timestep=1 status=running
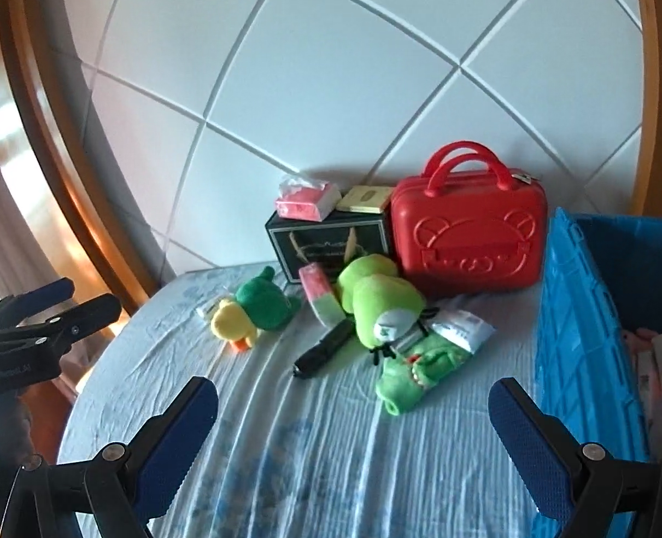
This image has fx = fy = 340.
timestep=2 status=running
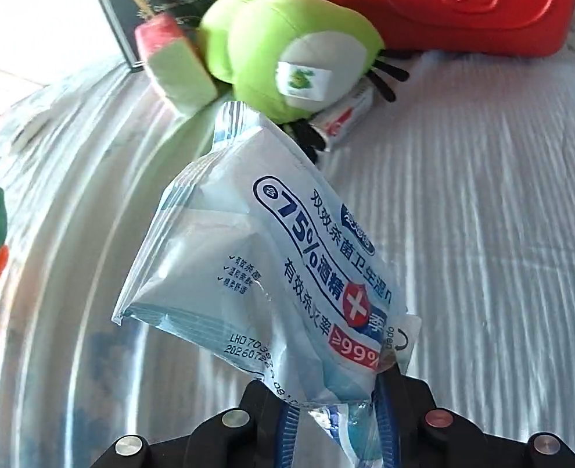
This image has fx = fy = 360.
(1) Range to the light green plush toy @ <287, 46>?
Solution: approx. 23.2 centimetres
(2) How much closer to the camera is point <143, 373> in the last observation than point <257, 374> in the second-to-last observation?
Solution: 42.7 centimetres
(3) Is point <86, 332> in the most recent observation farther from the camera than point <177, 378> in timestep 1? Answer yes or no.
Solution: no
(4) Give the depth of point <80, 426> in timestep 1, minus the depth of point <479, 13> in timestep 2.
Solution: 34.0 centimetres
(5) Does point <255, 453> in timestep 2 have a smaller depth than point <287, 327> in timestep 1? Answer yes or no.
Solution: yes
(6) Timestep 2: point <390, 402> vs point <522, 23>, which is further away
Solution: point <522, 23>
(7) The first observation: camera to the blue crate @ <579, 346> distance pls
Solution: approx. 21.8 centimetres
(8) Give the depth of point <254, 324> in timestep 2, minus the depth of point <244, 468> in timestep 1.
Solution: -41.1 centimetres
